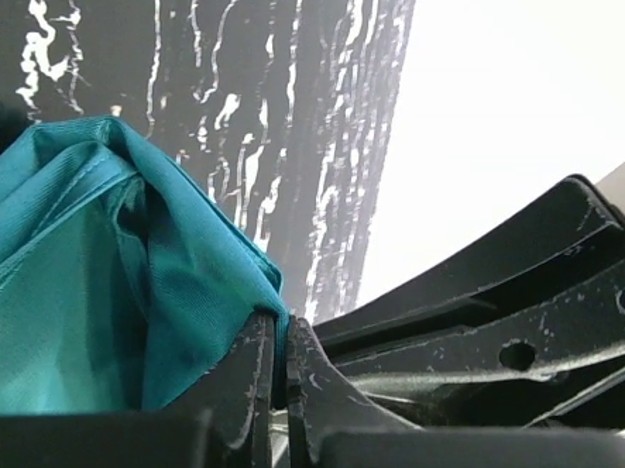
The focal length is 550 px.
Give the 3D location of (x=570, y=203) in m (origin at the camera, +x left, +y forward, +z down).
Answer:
(-0.076, 0.164, -0.009)

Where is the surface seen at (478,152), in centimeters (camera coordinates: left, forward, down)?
(-20.9, 70.3, -10.1)

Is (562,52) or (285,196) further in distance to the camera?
(562,52)

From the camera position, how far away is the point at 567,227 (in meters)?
0.161

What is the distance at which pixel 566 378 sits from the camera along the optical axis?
15.6 centimetres

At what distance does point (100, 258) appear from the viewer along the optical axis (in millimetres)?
142

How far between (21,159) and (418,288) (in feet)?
0.372

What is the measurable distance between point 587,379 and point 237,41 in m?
0.189

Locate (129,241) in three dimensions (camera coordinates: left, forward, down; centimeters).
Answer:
(4.9, 14.6, 0.2)

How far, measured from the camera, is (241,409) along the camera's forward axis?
78 millimetres

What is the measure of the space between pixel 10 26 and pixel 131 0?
0.049m

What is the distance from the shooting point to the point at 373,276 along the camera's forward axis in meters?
0.785

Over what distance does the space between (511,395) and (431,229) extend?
59.1cm

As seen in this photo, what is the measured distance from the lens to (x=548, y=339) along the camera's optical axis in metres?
0.147

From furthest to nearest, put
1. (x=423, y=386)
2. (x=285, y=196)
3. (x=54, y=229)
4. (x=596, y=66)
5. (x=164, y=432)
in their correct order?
(x=596, y=66) > (x=285, y=196) > (x=423, y=386) > (x=54, y=229) > (x=164, y=432)

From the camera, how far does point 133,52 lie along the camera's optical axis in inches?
6.90

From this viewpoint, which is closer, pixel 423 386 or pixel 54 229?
pixel 54 229

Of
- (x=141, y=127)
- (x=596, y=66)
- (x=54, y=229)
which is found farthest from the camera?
(x=596, y=66)

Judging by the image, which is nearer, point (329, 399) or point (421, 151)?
point (329, 399)

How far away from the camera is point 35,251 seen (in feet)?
0.409

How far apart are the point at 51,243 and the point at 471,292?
0.114m

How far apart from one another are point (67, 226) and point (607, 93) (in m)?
0.672

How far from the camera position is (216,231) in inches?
5.51
